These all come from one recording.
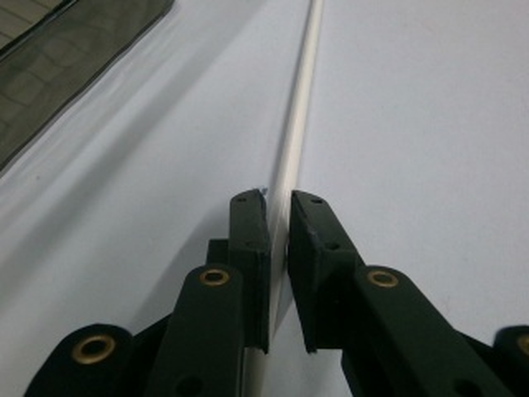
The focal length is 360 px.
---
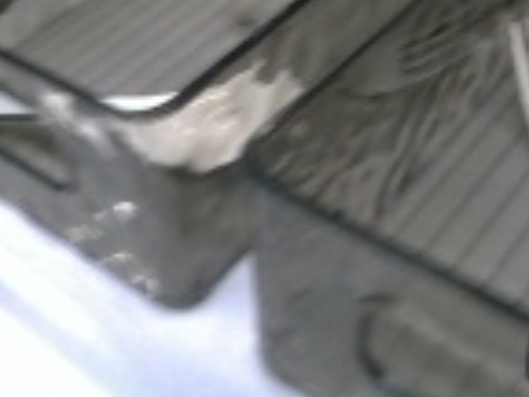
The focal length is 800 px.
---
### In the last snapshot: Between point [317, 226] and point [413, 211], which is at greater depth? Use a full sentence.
Of point [317, 226] and point [413, 211], the one farther from the camera is point [413, 211].

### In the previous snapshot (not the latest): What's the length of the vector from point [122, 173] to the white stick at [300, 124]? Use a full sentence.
The estimated distance from the white stick at [300, 124] to point [122, 173] is 6.7 centimetres.

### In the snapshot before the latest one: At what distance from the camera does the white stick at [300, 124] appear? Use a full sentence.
Looking through the camera, the white stick at [300, 124] is about 13.7 centimetres away.

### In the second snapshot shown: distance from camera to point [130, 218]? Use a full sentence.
The z-distance from the camera to point [130, 218] is 21.3 centimetres.

